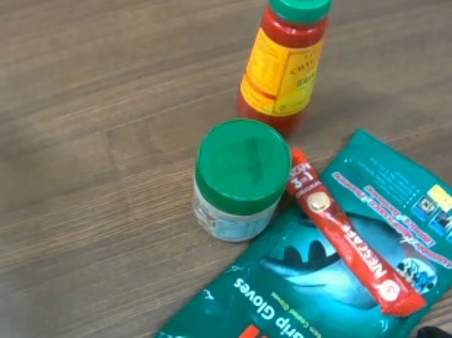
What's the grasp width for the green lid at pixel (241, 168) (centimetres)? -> 6.3 centimetres
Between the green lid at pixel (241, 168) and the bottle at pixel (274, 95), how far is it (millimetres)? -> 79 millimetres
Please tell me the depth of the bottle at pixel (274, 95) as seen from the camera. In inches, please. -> 14.5 inches
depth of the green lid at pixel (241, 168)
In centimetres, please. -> 32.4 centimetres
